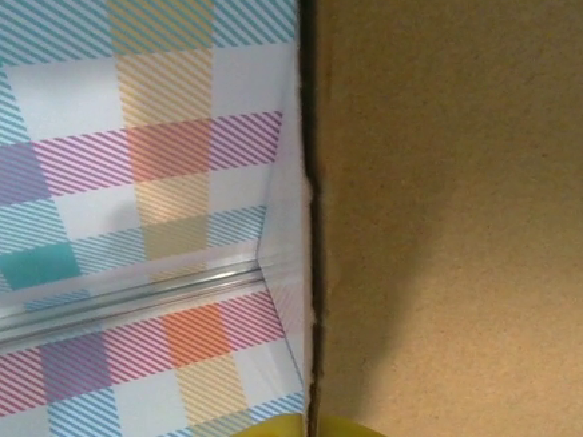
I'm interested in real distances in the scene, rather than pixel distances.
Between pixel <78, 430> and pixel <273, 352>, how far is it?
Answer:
Approx. 29.0 cm.
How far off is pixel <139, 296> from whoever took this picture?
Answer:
Approx. 79.1 cm.
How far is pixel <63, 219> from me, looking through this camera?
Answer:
Approx. 61.2 cm.
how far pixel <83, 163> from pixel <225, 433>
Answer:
Approx. 41.1 cm.
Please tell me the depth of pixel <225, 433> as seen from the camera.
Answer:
Approx. 71.5 cm.
